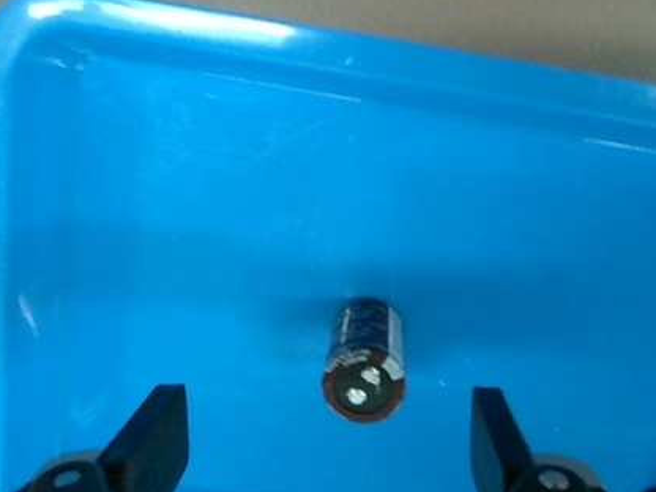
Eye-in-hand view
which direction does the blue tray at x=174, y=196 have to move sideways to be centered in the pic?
right
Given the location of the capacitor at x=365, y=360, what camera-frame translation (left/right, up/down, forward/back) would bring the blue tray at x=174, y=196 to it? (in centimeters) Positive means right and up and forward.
[7.7, -5.7, -3.6]
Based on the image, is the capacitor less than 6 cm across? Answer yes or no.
yes
